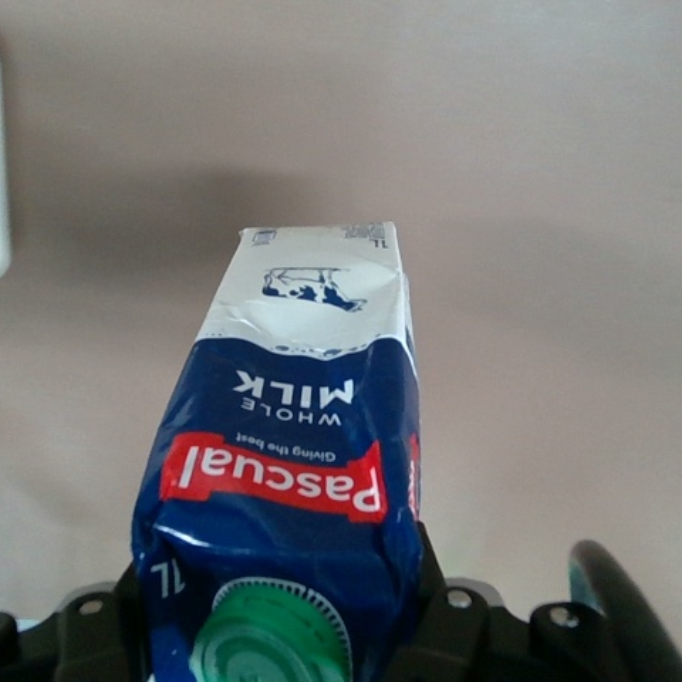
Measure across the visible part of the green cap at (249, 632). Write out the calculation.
True size ≈ 2.8 cm
Endpoints: (199, 632), (337, 632)
Size in the image = 337 - 199 = 138 px
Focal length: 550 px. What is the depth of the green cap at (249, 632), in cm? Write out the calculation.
Distance = focal length * true size / size in the image = 550 * 2.8 / 138 = 11.2 cm
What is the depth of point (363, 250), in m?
0.228
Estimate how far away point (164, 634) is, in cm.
11.7
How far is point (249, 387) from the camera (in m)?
0.150
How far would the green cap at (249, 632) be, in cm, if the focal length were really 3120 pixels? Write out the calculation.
Distance = focal length * true size / size in the image = 3120 * 2.8 / 138 = 63.3 cm
